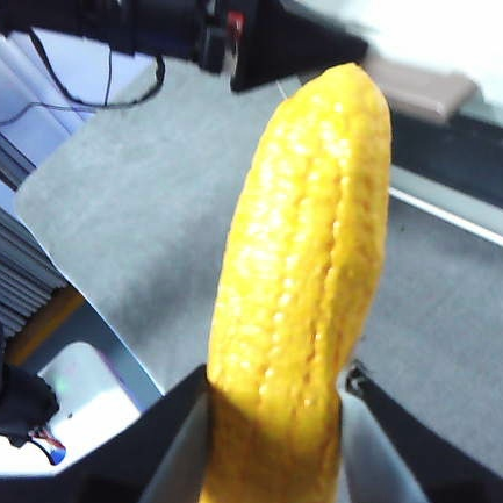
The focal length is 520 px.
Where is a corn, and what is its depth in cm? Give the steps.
Pixel: (296, 290)
Edge pixels: (216, 300), (363, 328)
Span in the image = sqrt((363 - 216)^2 + (328 - 300)^2) = 150 px
Actual span ≈ 3.4 cm
Distance = focal length * actual span / span in the image = 520 * 3.4 / 150 = 11.8 cm
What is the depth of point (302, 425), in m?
0.112
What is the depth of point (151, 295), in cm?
56.3
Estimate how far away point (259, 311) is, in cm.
11.2
